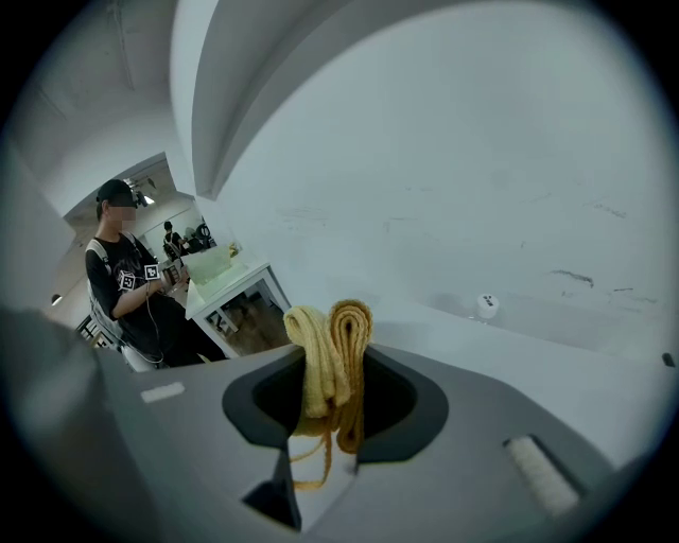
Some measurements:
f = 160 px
Could you estimate how far the cloth at (335, 345) is from the camera? Report lengths in m. -> ~0.088 m
Please determine whether the spot at pixel (400, 150) is closer to the camera than the spot at pixel (337, 325). True or false? -> false
How far are the cloth at (335, 345) and the spot at pixel (313, 180) from each other? Report lengths in m. -> ~0.364 m
I need to know: is the spot at pixel (313, 180) over 0.2 m from the camera? True or false? -> true
Is the camera more than 0.6 m away from the spot at pixel (291, 158)? True or false? -> false
